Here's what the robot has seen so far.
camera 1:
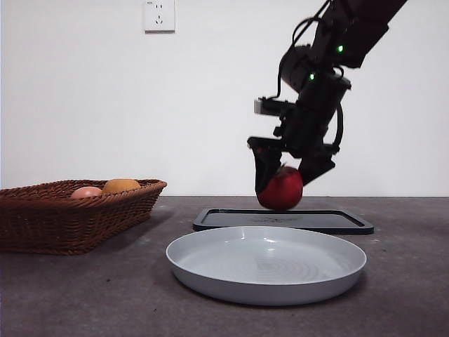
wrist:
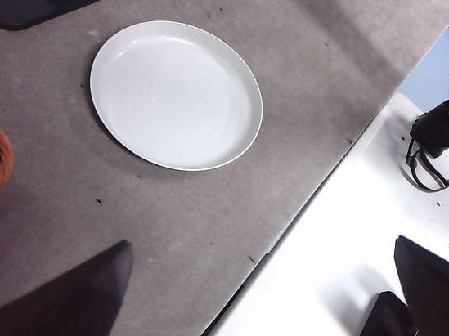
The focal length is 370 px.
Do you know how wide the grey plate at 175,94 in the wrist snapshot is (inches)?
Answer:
Somewhere near 7.4 inches.
